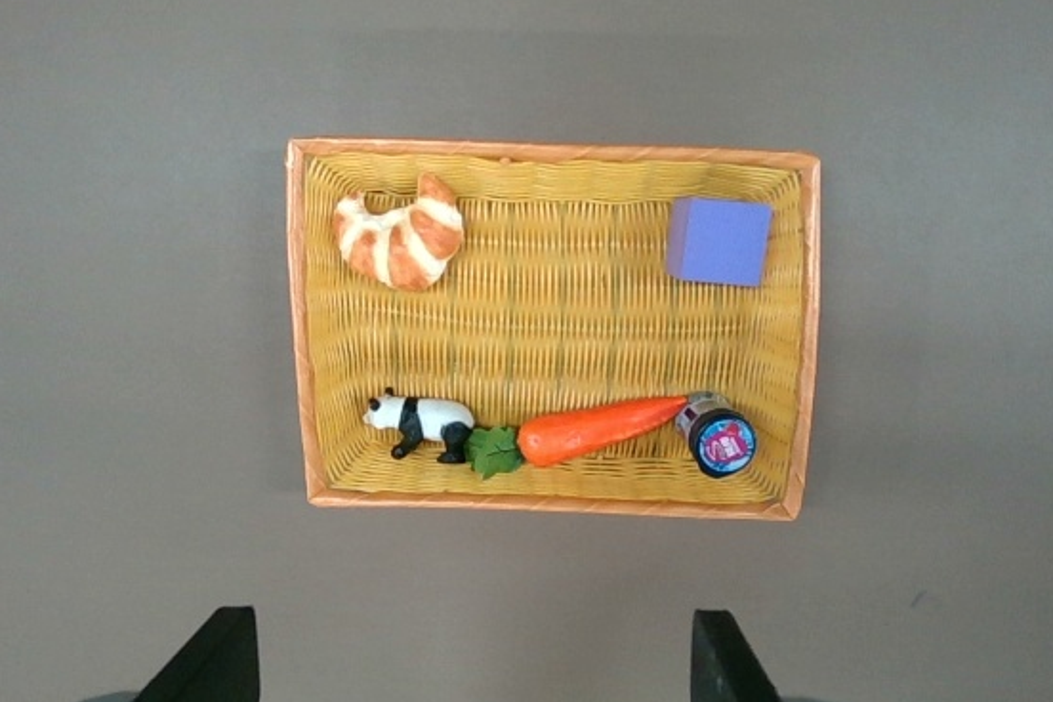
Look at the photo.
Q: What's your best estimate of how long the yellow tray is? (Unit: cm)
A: 39.5 cm
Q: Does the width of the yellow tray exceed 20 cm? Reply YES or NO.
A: YES
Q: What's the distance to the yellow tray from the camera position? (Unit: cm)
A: 62.0 cm
